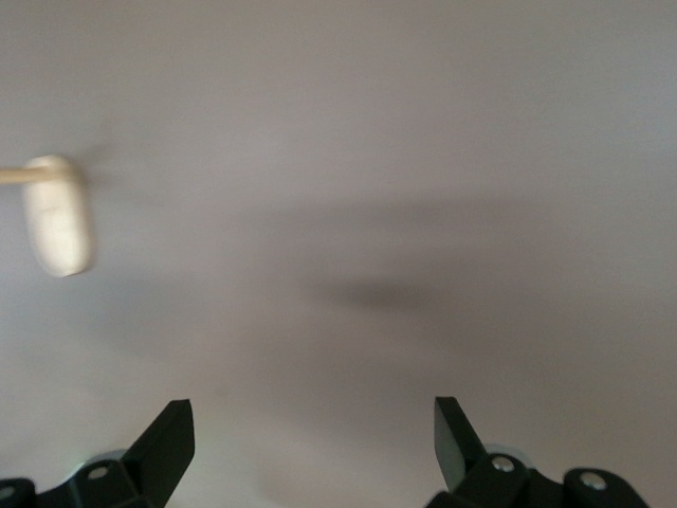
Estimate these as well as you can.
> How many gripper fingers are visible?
Two gripper fingers.
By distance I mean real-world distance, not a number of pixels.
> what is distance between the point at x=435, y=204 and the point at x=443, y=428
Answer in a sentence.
Going straight from the point at x=435, y=204 to the point at x=443, y=428 covers 32.2 centimeters.
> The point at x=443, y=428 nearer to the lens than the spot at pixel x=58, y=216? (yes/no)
Yes
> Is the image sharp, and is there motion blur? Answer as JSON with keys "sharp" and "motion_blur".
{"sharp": false, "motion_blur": true}
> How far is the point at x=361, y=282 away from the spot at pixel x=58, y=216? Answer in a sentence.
The point at x=361, y=282 and the spot at pixel x=58, y=216 are 58.8 centimeters apart.
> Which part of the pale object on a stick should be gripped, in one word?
Stick
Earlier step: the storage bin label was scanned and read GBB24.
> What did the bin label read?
The bin label read GBB24.
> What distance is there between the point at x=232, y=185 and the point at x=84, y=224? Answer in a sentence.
The estimated distance from the point at x=84, y=224 to the point at x=232, y=185 is 36.1 centimeters.
